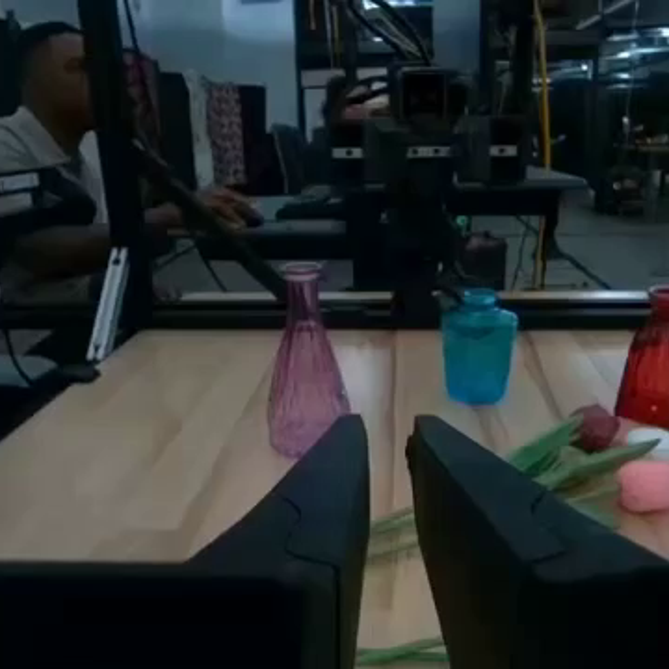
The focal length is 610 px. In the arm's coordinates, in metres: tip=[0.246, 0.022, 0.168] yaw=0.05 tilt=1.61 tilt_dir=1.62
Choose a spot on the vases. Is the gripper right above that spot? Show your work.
Vases: pixel (482, 344)
Going straight down, the gripper lands: below the image
Error right in the image ≈ 0.108 m
Error up in the image ≈ 0.390 m
Image right, in the arm's axes = (cos(yaw), sin(yaw)) = (cos(0.05), sin(0.05)) = (0.999, 0.050)
Image up, in the arm's axes = (-sin(yaw), cos(yaw)) = (-0.050, 0.999)
Move = error right * image right + error up * image up = 0.108 * (0.999, 0.050) + 0.390 * (-0.050, 0.999) = (0.088, 0.395) m
Target = tip + move = (0.246, 0.022) + (0.088, 0.395) = (0.334, 0.417) m
Distance to move = sqrt(0.088^2 + 0.395^2) = 0.405 m
Lined up (within 0.02 m)? 0.405 >= 0.02, so no
